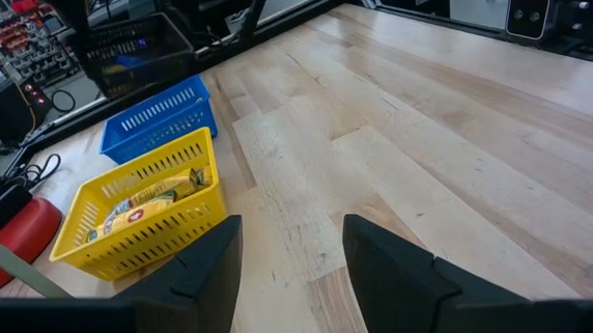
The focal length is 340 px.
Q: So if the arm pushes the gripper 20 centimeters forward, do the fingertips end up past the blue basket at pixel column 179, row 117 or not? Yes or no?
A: no
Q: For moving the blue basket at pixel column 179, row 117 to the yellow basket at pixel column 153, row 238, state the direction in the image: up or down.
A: down
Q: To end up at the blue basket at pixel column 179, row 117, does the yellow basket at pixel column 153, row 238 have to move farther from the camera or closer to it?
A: farther
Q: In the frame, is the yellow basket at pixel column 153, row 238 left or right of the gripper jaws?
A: left
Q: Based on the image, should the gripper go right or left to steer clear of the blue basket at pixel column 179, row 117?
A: right
